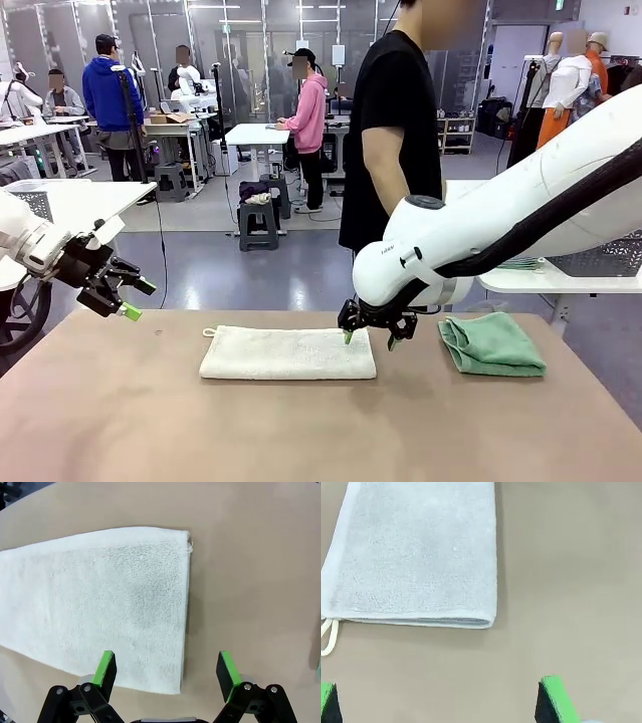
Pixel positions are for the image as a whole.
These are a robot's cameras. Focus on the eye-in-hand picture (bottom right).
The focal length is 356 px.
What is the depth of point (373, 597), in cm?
34.4
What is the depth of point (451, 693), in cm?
29.9
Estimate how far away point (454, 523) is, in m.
0.38
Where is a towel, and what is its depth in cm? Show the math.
Position in the image: (417, 516)
Edges: (335, 526), (495, 520)
Apparent size = sqrt((495 - 335)**2 + (526 - 520)**2) = 160 px
True size ~ 17.8 cm
Distance from the camera = focal length * true size / apparent size = 356 * 17.8 / 160 = 39.6 cm
